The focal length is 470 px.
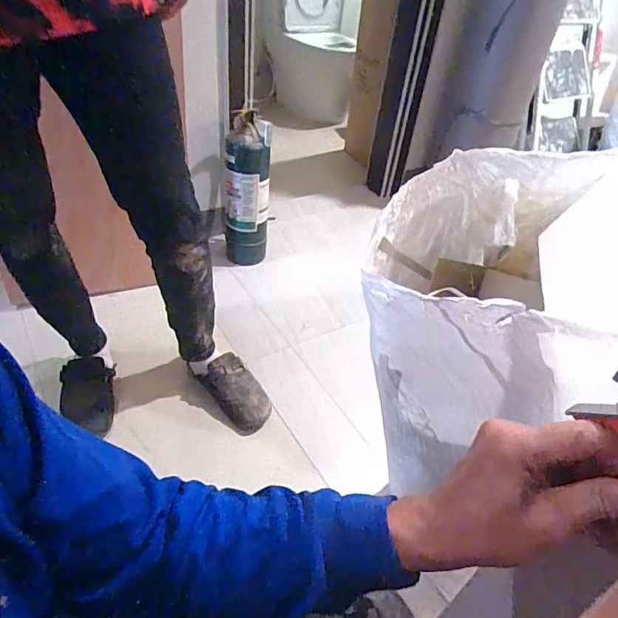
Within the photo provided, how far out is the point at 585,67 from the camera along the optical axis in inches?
70.67

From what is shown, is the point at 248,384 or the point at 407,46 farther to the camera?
the point at 407,46

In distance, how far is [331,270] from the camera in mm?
1579

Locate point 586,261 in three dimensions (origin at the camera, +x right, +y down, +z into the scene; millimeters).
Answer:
(228, -39, 384)

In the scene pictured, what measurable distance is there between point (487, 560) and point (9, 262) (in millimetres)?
931

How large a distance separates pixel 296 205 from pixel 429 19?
83.8 centimetres

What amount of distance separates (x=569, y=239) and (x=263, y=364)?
995 millimetres

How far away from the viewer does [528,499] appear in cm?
29.1

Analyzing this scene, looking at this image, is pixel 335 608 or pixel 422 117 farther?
pixel 422 117

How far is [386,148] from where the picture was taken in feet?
8.08

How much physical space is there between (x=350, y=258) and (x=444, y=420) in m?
1.17

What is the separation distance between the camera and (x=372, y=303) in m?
0.42

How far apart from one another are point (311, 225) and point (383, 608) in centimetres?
136.9

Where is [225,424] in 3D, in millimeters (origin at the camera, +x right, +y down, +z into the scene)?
(-197, 272, 1102)

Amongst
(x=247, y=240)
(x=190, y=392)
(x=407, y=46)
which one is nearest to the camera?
(x=190, y=392)

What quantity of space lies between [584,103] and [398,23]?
835 millimetres

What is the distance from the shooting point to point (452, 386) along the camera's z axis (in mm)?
450

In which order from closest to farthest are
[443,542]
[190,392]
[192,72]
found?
[443,542], [190,392], [192,72]

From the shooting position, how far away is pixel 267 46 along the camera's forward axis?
8.313 feet

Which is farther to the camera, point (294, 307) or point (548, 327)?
point (294, 307)

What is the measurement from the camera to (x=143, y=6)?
61.9 cm

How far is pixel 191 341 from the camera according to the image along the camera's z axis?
1080mm

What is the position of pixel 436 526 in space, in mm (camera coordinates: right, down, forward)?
(83, 142, 305)
